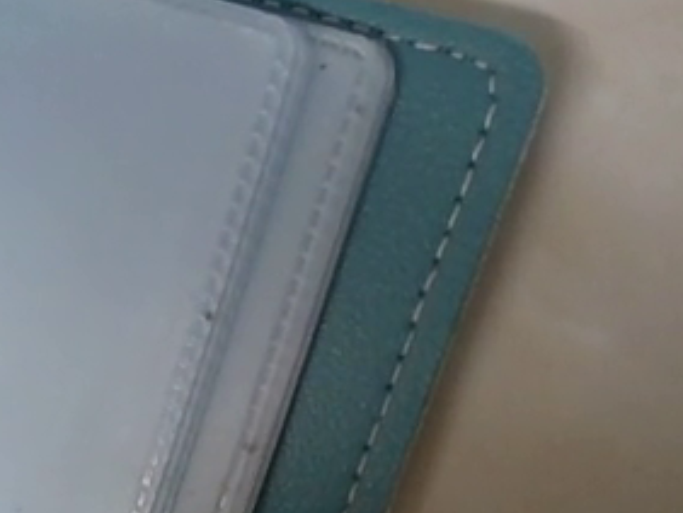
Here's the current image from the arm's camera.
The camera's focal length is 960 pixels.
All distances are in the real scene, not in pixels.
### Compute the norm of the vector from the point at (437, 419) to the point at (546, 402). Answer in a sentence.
distance from the point at (437, 419) to the point at (546, 402) is roughly 1.0 cm

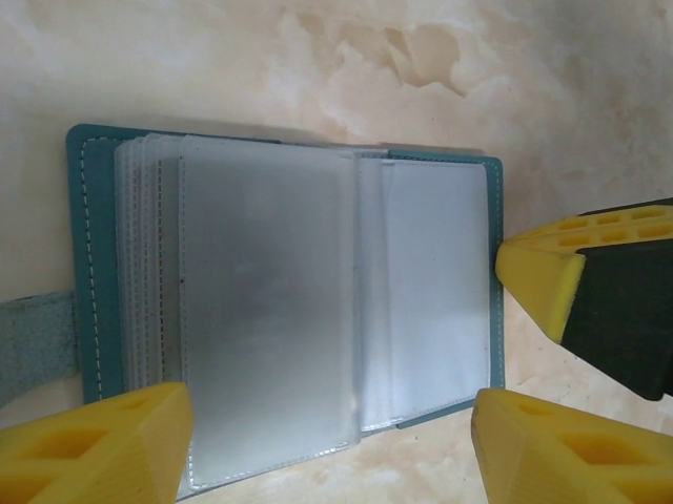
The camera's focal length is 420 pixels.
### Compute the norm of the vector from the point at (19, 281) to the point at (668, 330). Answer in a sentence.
distance from the point at (19, 281) to the point at (668, 330) is roughly 18.3 cm

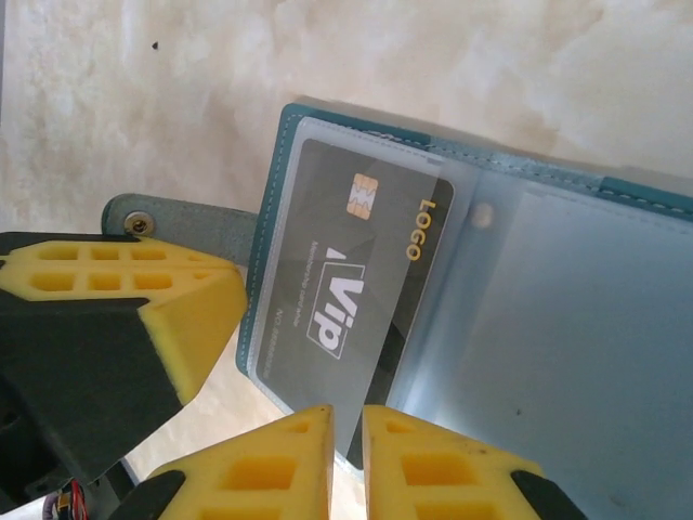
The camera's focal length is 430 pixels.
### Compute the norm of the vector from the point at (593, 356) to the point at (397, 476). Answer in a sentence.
distance from the point at (593, 356) to the point at (397, 476) is roughly 4.9 cm

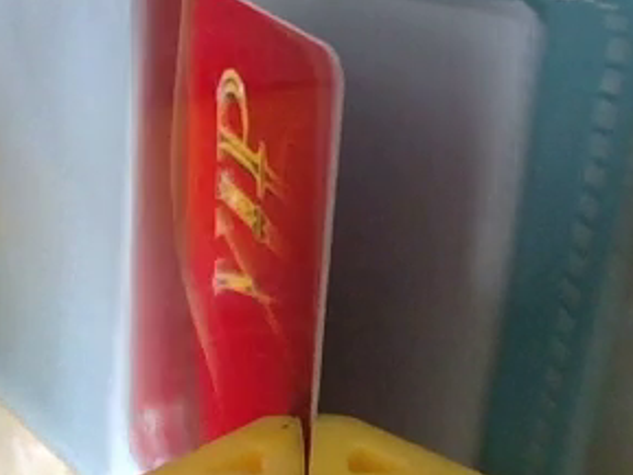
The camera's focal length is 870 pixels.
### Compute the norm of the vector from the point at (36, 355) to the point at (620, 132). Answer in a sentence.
distance from the point at (36, 355) to the point at (620, 132) is roughly 11.8 cm

